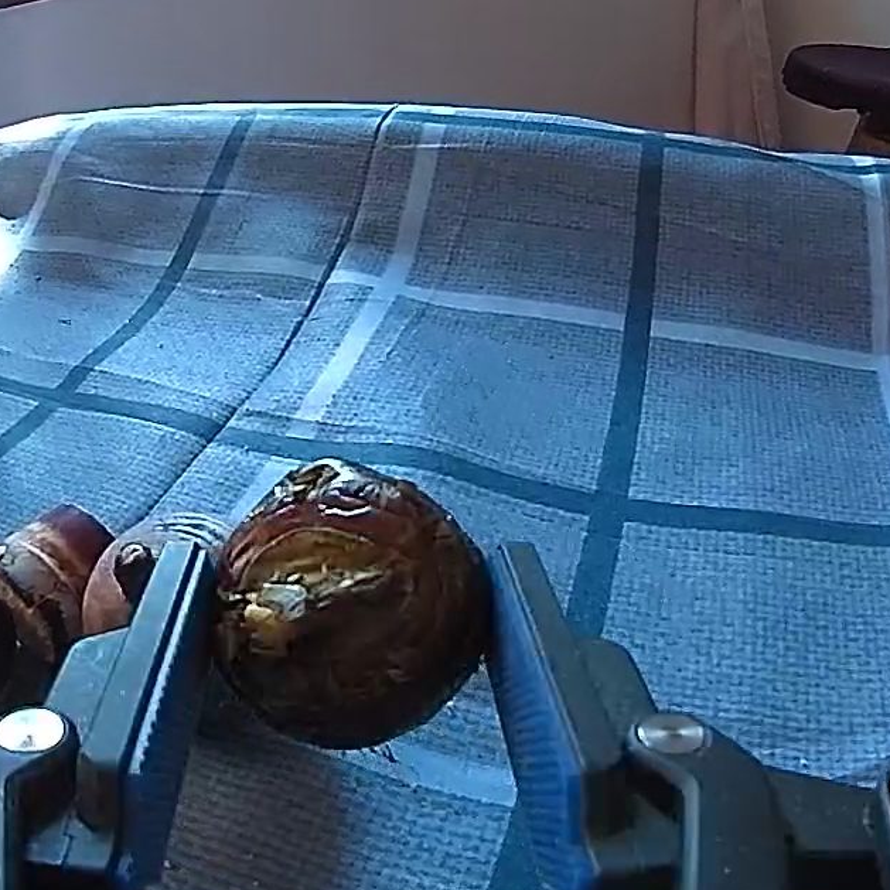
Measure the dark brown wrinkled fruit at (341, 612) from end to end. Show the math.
True size ≈ 3.5 cm
Endpoints: (253, 708), (440, 508)
Size in pixels = √((440 − 253)² + (708 − 508)²) = 274 px
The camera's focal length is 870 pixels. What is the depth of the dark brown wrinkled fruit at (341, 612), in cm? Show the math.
Distance from the camera = focal length × true size ÷ size in pixels = 870 × 3.5 ÷ 274 = 11.1 cm
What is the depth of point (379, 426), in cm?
28.4
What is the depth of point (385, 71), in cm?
156.2
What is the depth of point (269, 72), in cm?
140.7
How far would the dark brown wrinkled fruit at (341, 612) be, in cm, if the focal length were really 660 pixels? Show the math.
Distance from the camera = focal length × true size ÷ size in pixels = 660 × 3.5 ÷ 274 = 8.4 cm
